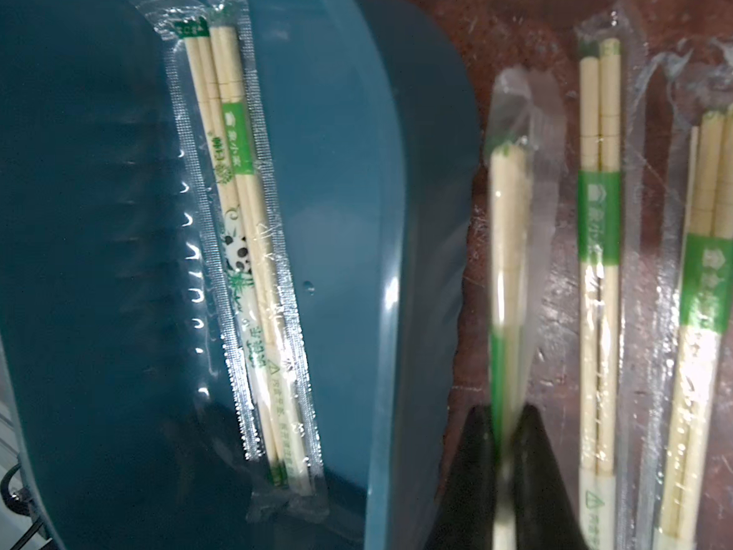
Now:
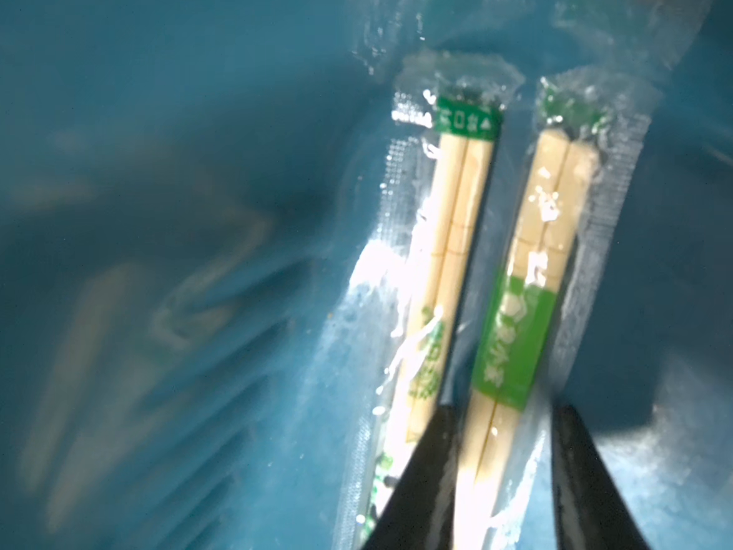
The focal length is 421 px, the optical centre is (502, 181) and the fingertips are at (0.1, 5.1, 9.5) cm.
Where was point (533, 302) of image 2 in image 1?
[236, 112]
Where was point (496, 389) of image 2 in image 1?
[240, 167]
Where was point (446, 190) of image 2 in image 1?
[197, 66]
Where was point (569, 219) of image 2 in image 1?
[236, 64]
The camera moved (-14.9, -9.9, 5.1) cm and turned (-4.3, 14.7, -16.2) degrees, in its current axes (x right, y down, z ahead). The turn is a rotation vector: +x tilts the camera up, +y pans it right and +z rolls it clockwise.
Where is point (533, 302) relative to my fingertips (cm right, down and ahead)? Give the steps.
In image 1: (236, 112)
Lens distortion: small
Without the rotation = (236, 112) rotated by (4.3, -14.7, 16.2) degrees = (89, -49)
Disparity in x = 89 - 533 = -444 px
Pixels from centre = 89 - 502 = -413 px
Depth = (focal length × move right - pixels from centre × move ahead) / disparity = (421 × (-14.9) - (-413) × 5.1) / (-444) = (-6272.9 - (-2106.3)) / (-444) = -4166.6 / (-444) = 9.4 cm
Right of the camera ≈ 0.7 cm
Down from the camera ≈ 2.5 cm
From the fingertips = (right, down, depth) - fingertips = (0.7, 2.5, 9.4) - (0.1, 5.1, 9.5) = (0.6, -2.6, -0.1) cm
Between the fingers? no
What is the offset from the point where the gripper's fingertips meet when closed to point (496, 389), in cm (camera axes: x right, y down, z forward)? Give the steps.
In image 1: (240, 167)
Lens distortion: small
Without the rotation = (240, 167) rotated by (4.3, -14.7, 16.2) degrees = (78, 20)
Disparity in x = 78 - 496 = -418 px
Pixels from centre = 78 - 502 = -424 px
Depth = (focal length × move right - pixels from centre × move ahead) / disparity = (421 × (-14.9) - (-424) × 5.1) / (-418) = (-6272.9 - (-2162.4)) / (-418) = -4110.5 / (-418) = 9.8 cm
Right of the camera ≈ -0.1 cm
Down from the camera ≈ 4.5 cm
From the fingertips = (right, down, depth) - fingertips = (-0.1, 4.5, 9.8) - (0.1, 5.1, 9.5) = (-0.2, -0.6, 0.3) cm
Between the fingers? maybe
